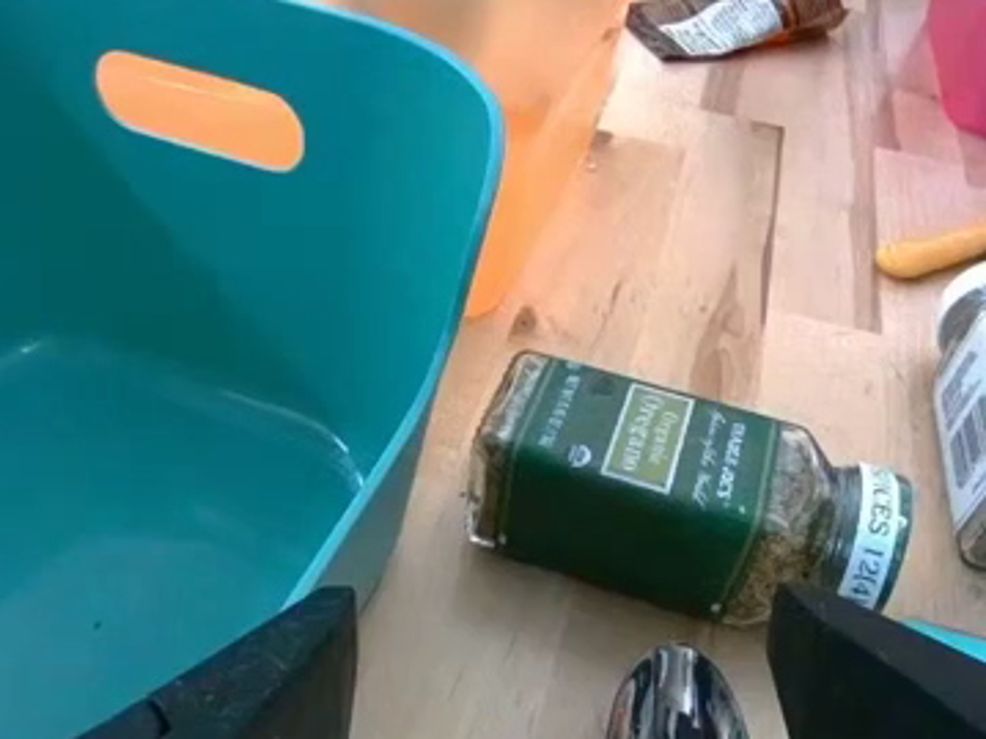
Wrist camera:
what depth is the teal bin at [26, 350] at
0.281 metres
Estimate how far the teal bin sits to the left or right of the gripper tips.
Left by 0.158 metres
